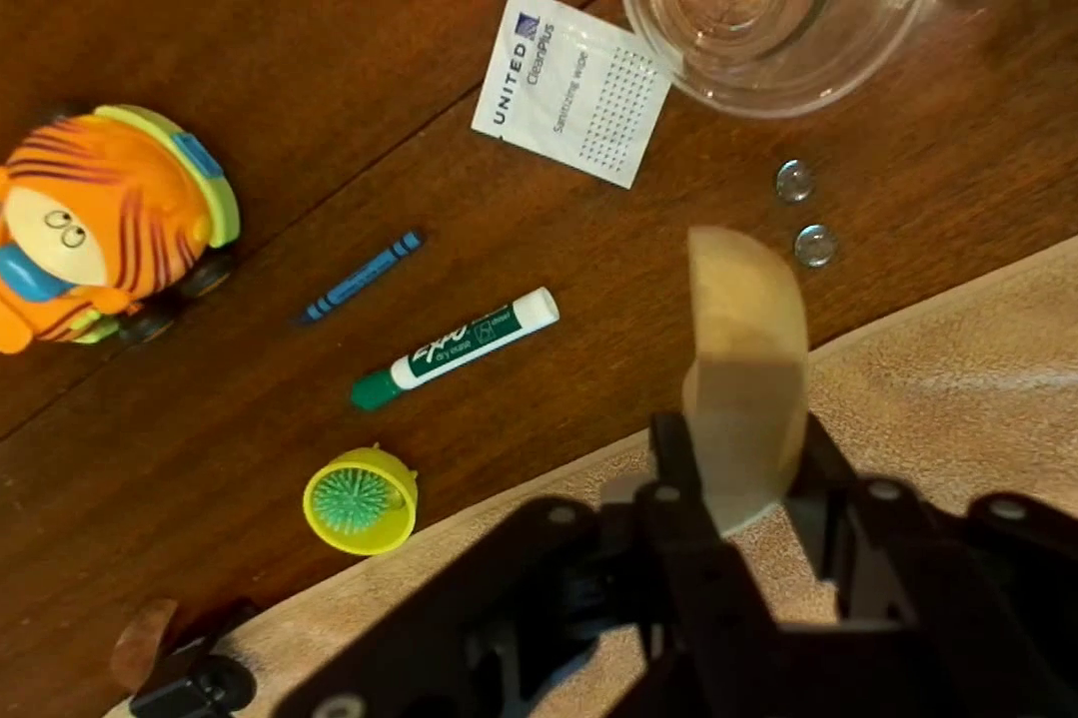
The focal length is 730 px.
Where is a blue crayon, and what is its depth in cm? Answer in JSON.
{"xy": [362, 277], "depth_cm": 37.0}
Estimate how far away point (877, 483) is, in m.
0.13
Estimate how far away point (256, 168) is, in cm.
35.7
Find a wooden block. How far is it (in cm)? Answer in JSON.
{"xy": [747, 374], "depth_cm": 15.3}
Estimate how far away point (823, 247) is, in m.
0.36
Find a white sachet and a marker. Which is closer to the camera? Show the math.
White sachet: pixel (559, 101), depth: about 33.9 cm
Marker: pixel (455, 349), depth: about 37.5 cm
Depths: 33.9 < 37.5
Answer: white sachet
